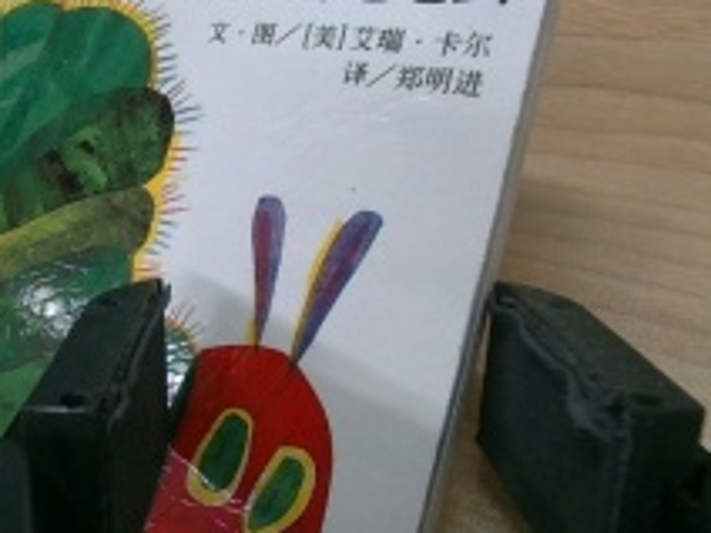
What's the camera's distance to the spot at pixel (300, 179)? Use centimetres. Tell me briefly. The z-distance from the camera to the spot at pixel (300, 179) is 9.4 cm.
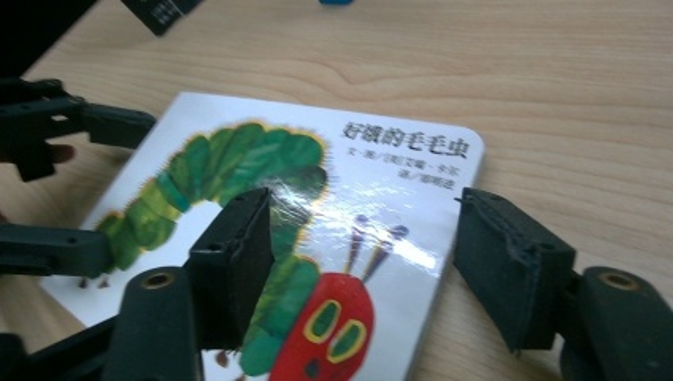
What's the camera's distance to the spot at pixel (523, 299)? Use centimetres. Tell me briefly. The z-distance from the camera to the spot at pixel (523, 299) is 6.8 cm.
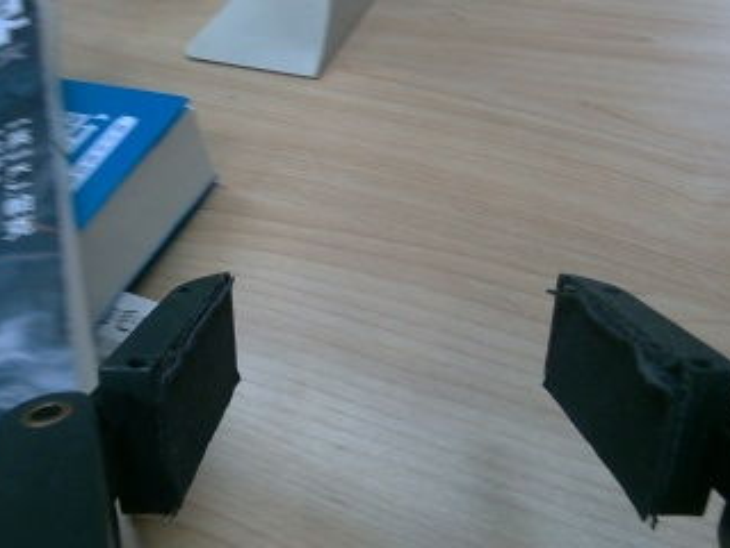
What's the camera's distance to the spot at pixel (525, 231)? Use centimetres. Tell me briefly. The z-distance from the camera to the spot at pixel (525, 231) is 18.7 cm.
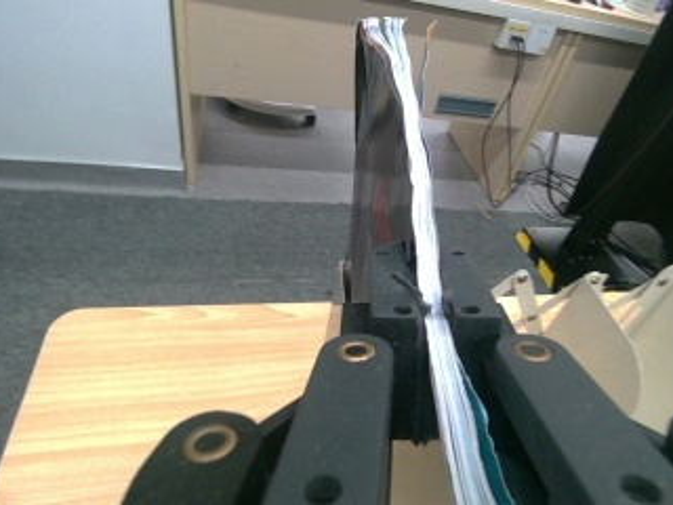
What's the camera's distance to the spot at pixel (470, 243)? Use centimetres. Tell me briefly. The z-distance from the camera to the spot at pixel (470, 243) is 165.6 cm.
